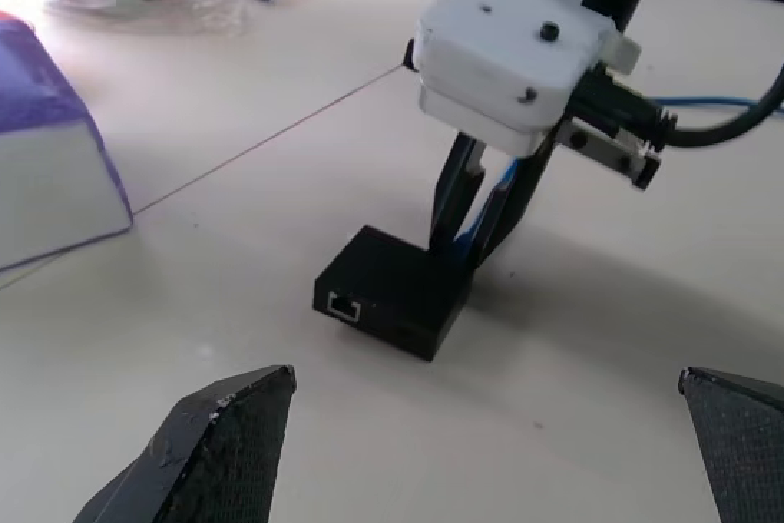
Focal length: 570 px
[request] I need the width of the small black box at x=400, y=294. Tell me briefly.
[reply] Close to 0.054 metres.
